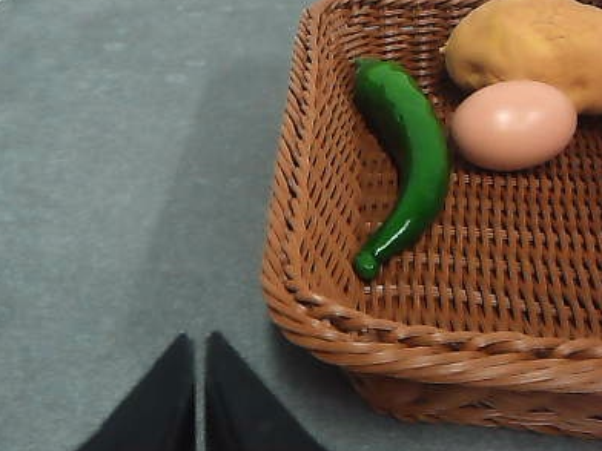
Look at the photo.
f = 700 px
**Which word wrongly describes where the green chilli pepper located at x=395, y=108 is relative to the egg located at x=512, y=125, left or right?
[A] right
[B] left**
[A]

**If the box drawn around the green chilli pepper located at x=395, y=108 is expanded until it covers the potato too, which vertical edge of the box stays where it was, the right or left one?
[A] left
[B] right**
[A]

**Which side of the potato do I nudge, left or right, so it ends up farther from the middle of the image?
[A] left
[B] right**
[A]

